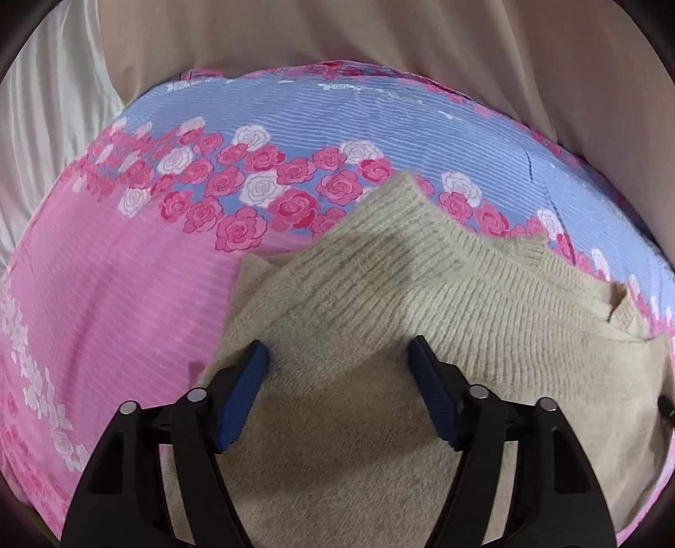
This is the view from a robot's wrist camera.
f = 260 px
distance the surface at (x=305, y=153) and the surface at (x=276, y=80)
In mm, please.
174 mm.

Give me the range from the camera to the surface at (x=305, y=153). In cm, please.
18.9 cm.

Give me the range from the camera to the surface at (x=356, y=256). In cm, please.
11.5 cm.

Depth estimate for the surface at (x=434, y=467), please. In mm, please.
89 mm.

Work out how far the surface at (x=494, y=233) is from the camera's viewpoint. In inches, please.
6.5 in.

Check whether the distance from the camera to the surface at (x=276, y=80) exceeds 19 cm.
Yes.

